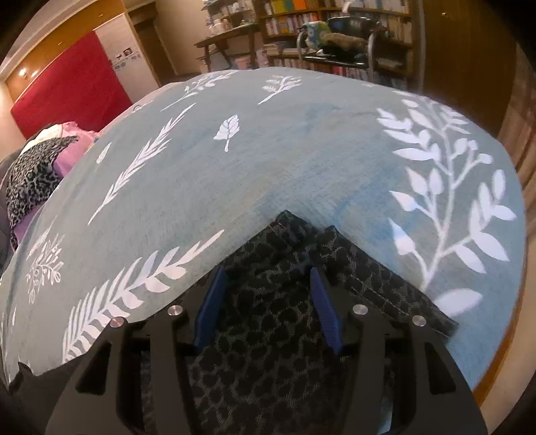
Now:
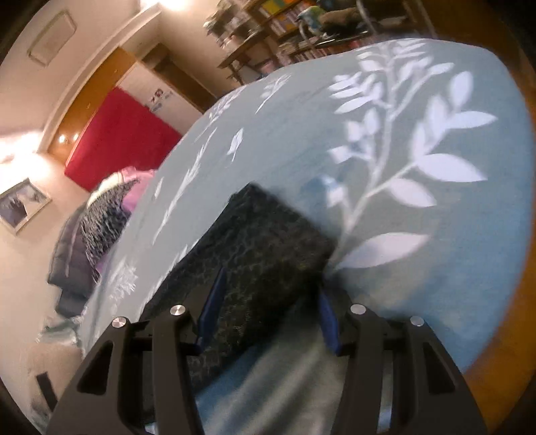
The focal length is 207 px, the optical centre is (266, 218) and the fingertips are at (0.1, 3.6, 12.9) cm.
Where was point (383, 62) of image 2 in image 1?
[435, 123]
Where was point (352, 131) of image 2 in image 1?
[415, 182]
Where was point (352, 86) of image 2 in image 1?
[406, 131]
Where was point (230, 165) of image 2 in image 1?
[222, 153]
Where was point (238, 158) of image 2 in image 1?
[235, 149]
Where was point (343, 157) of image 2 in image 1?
[409, 206]
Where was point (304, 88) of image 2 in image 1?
[335, 104]
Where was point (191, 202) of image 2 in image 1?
[152, 184]
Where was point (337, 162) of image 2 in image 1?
[403, 209]
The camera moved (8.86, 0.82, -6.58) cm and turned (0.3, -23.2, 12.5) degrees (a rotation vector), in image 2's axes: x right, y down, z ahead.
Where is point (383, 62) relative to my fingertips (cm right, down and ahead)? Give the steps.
Match in image 1: (435, 123)
Lens distortion: too large to triangulate
Depth ≈ 13.9 cm
Right of the camera ≈ 12.0 cm
Down from the camera ≈ -16.0 cm
From the fingertips = (right, down, depth) - fingertips = (12.0, -16.0, 13.9) - (0.1, 3.6, 12.9) = (11.9, -19.6, 1.0) cm
Between the fingers? no
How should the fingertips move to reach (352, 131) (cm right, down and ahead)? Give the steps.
Match in image 1: (415, 182)
Lens distortion: too large to triangulate
Depth ≈ 13.9 cm
Right of the camera ≈ 6.7 cm
Down from the camera ≈ -6.7 cm
From the fingertips = (right, down, depth) - fingertips = (6.7, -6.7, 13.9) - (0.1, 3.6, 12.9) = (6.6, -10.3, 1.0) cm
Between the fingers? no
